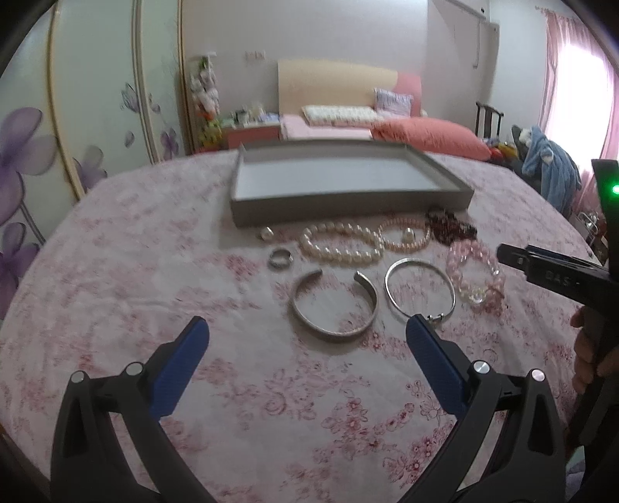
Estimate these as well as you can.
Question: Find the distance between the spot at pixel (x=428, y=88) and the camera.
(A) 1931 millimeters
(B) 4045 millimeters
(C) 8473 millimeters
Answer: (A) 1931 millimeters

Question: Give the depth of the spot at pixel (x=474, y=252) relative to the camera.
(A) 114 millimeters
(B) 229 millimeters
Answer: (B) 229 millimeters

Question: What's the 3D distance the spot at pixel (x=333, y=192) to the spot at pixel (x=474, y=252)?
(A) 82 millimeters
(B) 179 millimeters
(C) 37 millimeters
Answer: (B) 179 millimeters

